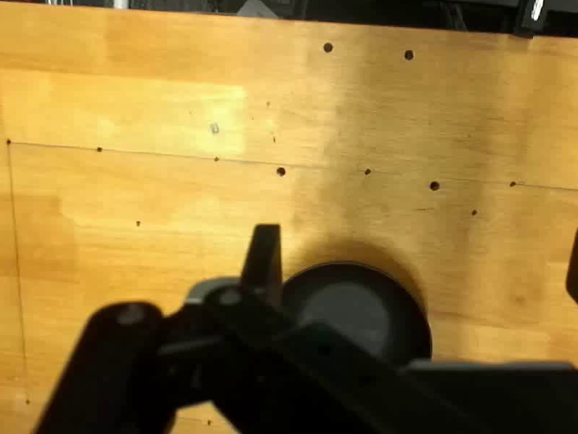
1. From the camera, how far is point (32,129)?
roughly 60.8 cm
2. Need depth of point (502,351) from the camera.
roughly 54.2 cm
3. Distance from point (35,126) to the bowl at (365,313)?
roughly 41.1 cm
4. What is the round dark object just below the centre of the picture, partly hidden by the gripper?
A black bowl or dish
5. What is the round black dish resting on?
A wooden table top
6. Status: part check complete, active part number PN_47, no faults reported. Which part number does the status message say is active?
The active part number is PN_47.
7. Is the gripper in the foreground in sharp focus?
No, the gripper in the foreground looks blurry.
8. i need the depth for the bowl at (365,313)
roughly 55.4 cm
